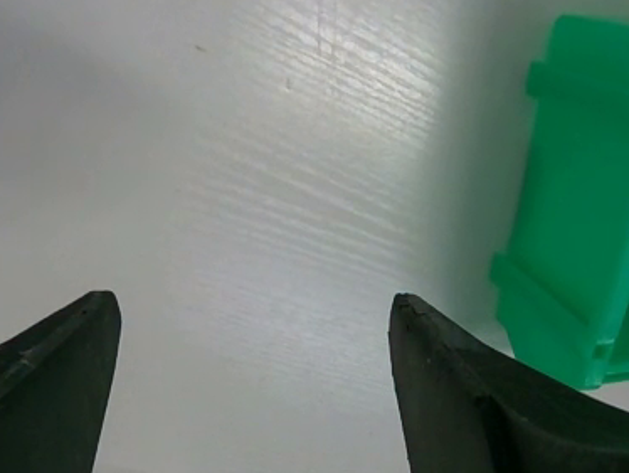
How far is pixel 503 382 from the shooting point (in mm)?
92

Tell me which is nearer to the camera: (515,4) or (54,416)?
(54,416)

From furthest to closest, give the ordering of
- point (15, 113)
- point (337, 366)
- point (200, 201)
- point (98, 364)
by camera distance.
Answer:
point (337, 366), point (200, 201), point (15, 113), point (98, 364)

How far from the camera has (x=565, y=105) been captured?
0.862 ft

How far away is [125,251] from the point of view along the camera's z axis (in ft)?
0.867

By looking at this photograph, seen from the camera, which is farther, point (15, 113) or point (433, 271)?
point (433, 271)

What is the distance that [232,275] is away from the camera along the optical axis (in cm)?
28.1

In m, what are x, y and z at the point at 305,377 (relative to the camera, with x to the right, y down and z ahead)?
(-0.005, 0.067, 0.313)

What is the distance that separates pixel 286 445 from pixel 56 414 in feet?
0.758

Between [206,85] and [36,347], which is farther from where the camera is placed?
[206,85]

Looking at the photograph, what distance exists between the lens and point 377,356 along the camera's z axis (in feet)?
1.048

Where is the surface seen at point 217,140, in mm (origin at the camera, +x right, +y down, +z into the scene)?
(-38, -38, 257)

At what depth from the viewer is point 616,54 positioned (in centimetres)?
23.3

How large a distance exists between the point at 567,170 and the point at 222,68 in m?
0.140

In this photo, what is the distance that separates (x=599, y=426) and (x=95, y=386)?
96 mm

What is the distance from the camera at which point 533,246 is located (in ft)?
0.949

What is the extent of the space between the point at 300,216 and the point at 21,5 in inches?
5.23

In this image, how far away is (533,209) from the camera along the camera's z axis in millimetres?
290

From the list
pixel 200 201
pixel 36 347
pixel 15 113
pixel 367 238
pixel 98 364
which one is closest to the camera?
pixel 36 347

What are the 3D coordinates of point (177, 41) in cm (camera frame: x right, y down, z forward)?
(-5.1, -7.2, 23.9)

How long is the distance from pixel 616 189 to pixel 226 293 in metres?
0.157

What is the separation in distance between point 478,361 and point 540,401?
1.7cm

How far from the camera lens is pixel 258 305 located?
290 millimetres
